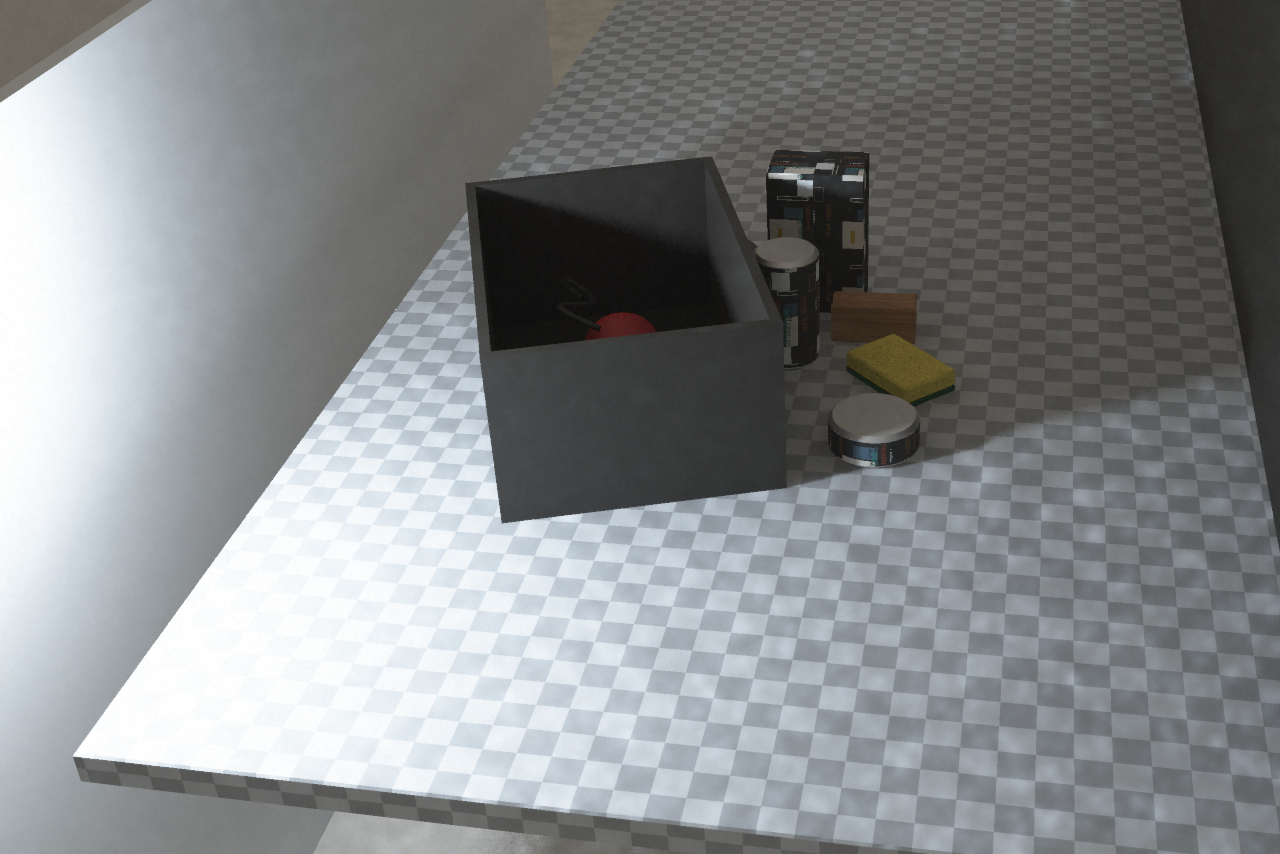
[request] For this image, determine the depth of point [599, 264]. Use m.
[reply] about 1.76 m
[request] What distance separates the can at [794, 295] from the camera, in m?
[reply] about 1.62 m
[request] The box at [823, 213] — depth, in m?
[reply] about 1.71 m
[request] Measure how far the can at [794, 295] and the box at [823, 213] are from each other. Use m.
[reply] about 0.13 m
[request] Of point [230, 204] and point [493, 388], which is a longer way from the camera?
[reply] point [230, 204]
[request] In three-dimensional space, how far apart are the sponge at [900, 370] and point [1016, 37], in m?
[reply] about 1.07 m
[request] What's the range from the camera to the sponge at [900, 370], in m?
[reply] about 1.61 m
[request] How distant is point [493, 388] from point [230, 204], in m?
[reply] about 0.51 m
